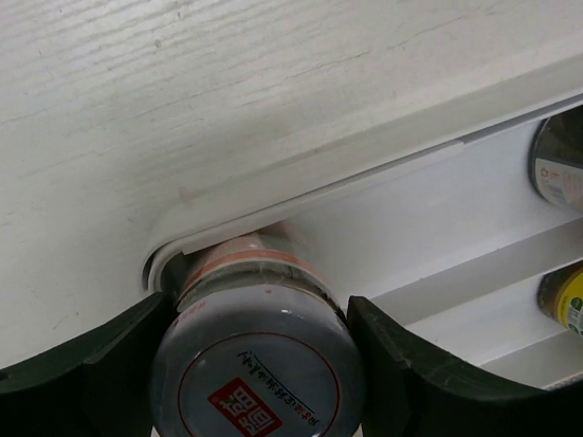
the dark yellow-labelled bottle near x=580, y=295 side relative to gripper (left/right):
right
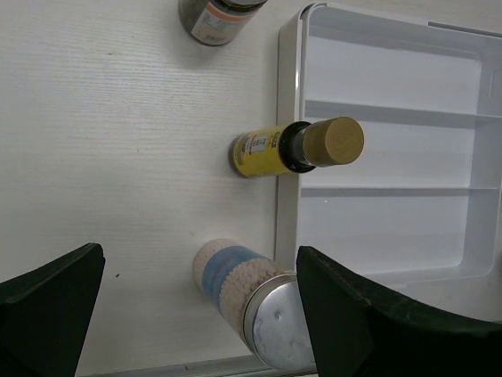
the shallow white rectangular tray near x=406, y=215 side relative to gripper (left/right):
right
